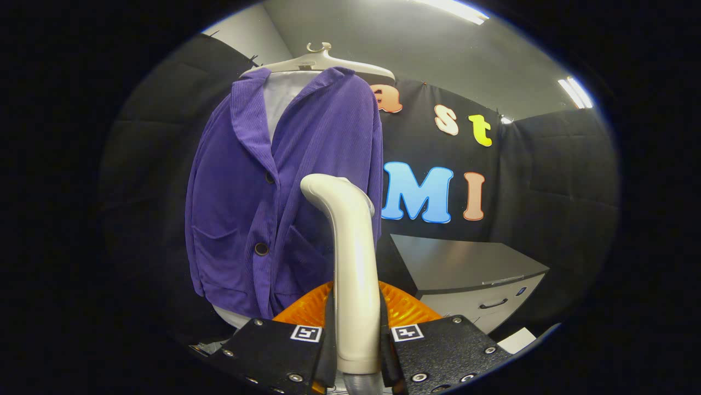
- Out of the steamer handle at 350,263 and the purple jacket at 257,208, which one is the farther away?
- The purple jacket.
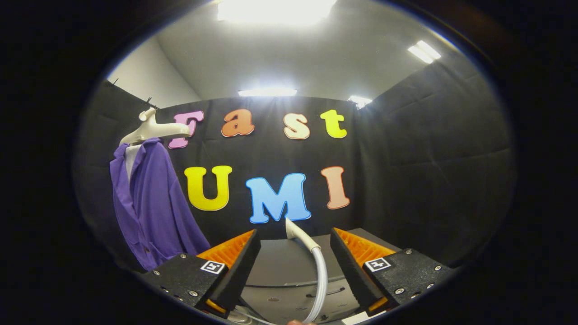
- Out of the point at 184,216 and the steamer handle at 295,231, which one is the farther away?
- The steamer handle at 295,231.
